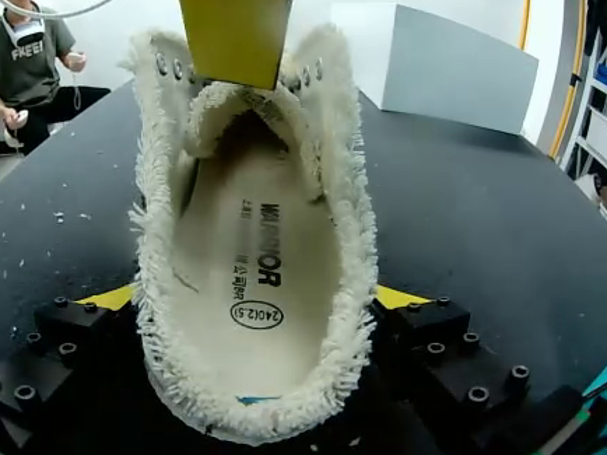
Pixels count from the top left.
Would you say the surface at 72,227 is behind the surface at 97,70, depth-wise, from the camera's view?
[A] Yes
[B] No
B

Depth estimate for the printed insole at 255,230, please.
[A] 125 mm
[B] 71 mm
A

Given 50 mm, is the surface at 10,268 nearer the camera than that?
[A] Yes
[B] No
B

Can you tell me which is farther away, the surface at 425,154 or the surface at 374,171?
[A] the surface at 425,154
[B] the surface at 374,171
A

how far is the surface at 28,269 from the surface at 10,268 in real life
A rough figure will do.
15 mm

The surface at 273,317 is how far from the camera?
[A] 47 mm
[B] 95 mm
[C] 194 mm
B

Checking: how far is the printed insole at 255,230 from the surface at 273,317?
[A] 43 mm
[B] 22 mm
[C] 11 mm
A

